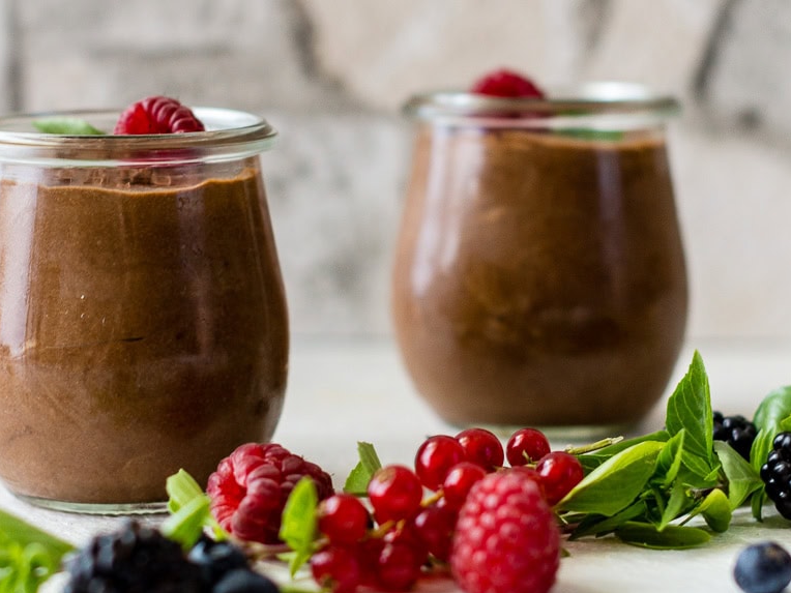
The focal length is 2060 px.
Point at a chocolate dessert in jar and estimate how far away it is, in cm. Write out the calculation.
Pixel: (117, 302)
Edge pixels: (91, 511), (144, 101)
Size in pixels = sqrt((144 - 91)^2 + (511 - 101)^2) = 413 px
Physical size ≈ 8.8 cm
Depth = focal length * physical size / size in pixels = 2060 * 8.8 / 413 = 43.9 cm
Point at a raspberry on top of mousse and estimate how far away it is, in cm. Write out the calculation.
Pixel: (157, 118)
Edge pixels: (117, 119), (198, 118)
Size in pixels = sqrt((198 - 117)^2 + (119 - 118)^2) = 81 px
Physical size ≈ 1.7 cm
Depth = focal length * physical size / size in pixels = 2060 * 1.7 / 81 = 43.2 cm
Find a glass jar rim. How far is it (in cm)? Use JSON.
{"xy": [117, 149], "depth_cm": 42.7}
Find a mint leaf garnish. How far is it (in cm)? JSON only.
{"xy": [13, 557], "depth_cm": 38.1}
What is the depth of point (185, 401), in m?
0.44
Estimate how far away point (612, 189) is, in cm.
50.9
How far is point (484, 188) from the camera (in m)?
0.51
